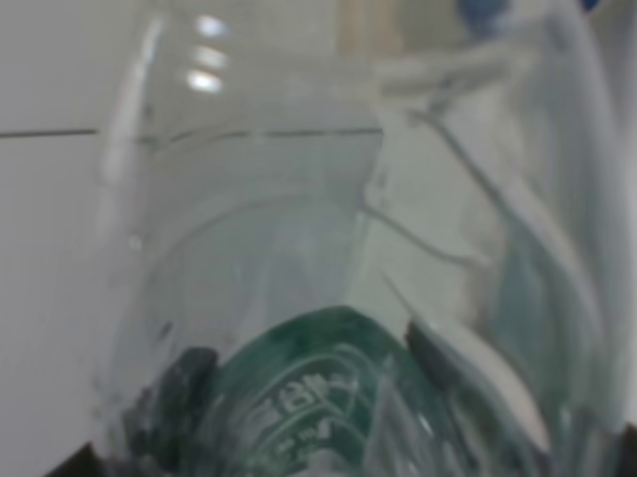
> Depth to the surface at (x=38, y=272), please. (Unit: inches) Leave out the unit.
13.5
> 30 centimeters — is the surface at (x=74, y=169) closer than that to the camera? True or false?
false
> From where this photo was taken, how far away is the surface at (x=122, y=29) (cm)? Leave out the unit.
36.3
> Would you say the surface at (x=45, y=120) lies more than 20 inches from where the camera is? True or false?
false
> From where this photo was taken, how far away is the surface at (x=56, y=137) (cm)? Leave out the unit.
35.2
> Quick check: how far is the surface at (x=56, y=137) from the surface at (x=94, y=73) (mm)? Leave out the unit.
44
